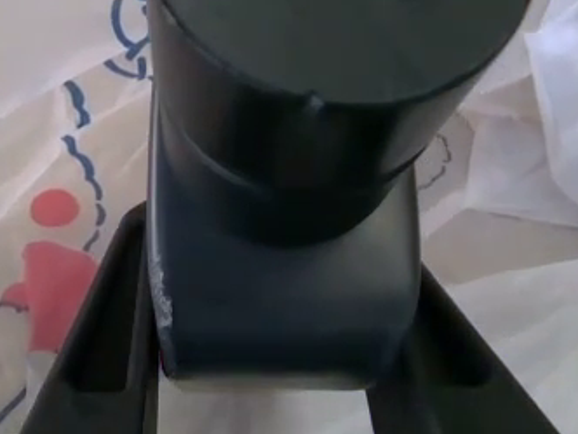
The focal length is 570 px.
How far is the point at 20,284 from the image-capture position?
18.0 centimetres

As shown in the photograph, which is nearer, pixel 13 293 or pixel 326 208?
pixel 326 208

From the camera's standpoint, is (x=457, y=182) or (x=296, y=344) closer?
(x=296, y=344)

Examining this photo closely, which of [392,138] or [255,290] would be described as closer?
[392,138]

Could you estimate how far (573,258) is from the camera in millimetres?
218

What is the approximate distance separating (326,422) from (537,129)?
0.157 meters

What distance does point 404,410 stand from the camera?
8.9cm

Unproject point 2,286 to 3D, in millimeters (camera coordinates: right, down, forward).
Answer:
(-95, 23, 178)

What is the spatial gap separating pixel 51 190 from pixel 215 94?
0.163 metres

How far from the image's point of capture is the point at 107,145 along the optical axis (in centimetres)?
20.2

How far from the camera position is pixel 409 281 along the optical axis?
0.276 ft

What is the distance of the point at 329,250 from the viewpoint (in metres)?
0.082

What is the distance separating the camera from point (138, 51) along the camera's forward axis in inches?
7.24

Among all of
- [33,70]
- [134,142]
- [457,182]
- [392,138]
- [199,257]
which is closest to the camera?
[392,138]

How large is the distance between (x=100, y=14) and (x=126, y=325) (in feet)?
0.360

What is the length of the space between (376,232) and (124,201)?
0.141 metres

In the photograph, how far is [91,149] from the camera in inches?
7.87

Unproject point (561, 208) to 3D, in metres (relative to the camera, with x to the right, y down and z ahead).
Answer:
(0.099, -0.003, 0.229)

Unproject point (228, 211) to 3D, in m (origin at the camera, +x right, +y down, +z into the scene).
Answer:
(-0.008, -0.001, 0.073)

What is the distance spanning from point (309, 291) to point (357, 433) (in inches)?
3.17

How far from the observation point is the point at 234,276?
0.079m

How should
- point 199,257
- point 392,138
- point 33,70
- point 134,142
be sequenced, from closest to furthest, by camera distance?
point 392,138
point 199,257
point 33,70
point 134,142
